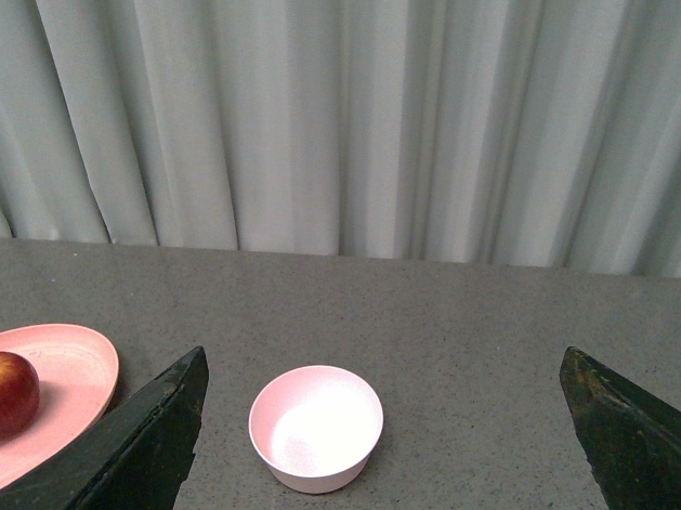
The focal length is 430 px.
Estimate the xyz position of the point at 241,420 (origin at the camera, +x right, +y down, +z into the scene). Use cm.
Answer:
(-9.9, 16.7, 43.1)

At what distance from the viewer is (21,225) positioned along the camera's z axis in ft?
2.50

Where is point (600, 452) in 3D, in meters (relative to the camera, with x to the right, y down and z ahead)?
(0.052, 0.039, 0.085)

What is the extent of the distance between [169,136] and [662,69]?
668 mm

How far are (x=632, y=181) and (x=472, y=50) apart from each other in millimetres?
302

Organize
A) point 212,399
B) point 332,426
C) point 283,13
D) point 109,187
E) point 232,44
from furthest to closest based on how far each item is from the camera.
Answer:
point 109,187 > point 232,44 > point 283,13 > point 212,399 > point 332,426

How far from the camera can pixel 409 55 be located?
0.56 m

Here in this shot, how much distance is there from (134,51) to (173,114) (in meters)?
0.10

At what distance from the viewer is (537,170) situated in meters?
0.65

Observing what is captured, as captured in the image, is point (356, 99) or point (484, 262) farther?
point (484, 262)

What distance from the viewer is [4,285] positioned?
2.095ft

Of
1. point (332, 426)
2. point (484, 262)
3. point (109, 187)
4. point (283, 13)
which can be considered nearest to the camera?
point (332, 426)

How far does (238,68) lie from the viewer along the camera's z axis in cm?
59.2

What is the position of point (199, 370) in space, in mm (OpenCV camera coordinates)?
(-31, 26, 94)

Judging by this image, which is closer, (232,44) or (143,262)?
(232,44)

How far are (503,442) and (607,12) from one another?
515 millimetres

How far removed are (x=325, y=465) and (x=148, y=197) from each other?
529 millimetres

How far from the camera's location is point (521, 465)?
0.39m

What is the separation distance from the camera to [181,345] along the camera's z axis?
0.52 metres

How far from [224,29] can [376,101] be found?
0.22m

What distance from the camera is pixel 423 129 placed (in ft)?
2.10

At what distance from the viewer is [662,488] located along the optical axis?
0.234ft

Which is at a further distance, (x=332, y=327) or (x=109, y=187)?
(x=109, y=187)
